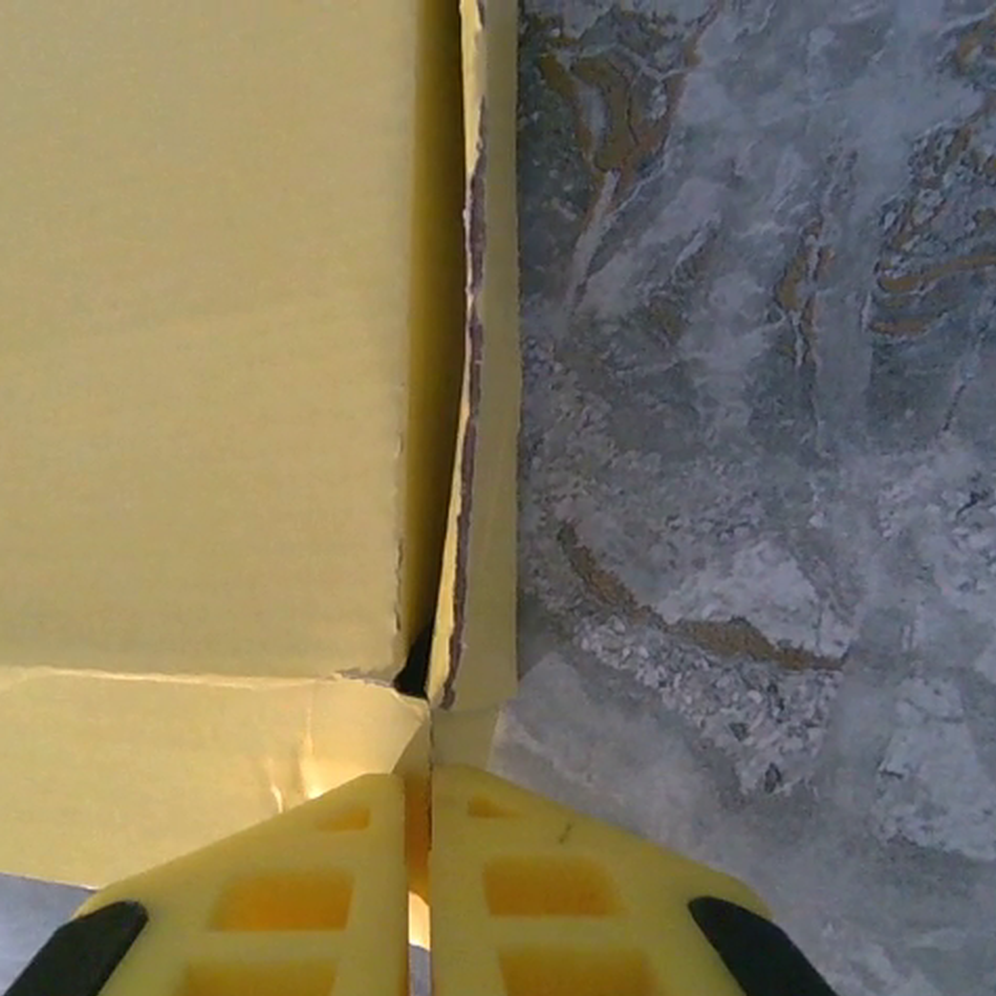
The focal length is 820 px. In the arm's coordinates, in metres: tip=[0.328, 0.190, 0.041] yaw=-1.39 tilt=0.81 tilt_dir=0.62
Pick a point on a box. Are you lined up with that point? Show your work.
Box: at (93, 357)
Going straight down, the gripper lands at: (493, 797)
Offset right in the picture ≈ -0.047 m
Offset up in the picture ≈ 0.062 m
Picture right, in the arm's axes = (cos(yaw), sin(yaw)) = (cos(-1.39), sin(-1.39)) = (0.180, -0.984)
Picture up, in the arm's axes = (-sin(yaw), cos(yaw)) = (0.984, 0.180)
Move = offset right · picture right + offset up · picture up = -0.047 · (0.180, -0.984) + 0.062 · (0.984, 0.180) = (0.053, 0.057) m
New position = tip + move = (0.328, 0.190) + (0.053, 0.057) = (0.381, 0.247) m
Distance to move = √(0.053² + 0.057²) = 0.078 m
Lined up (within 0.02 m)? 0.078 ≥ 0.02, so no
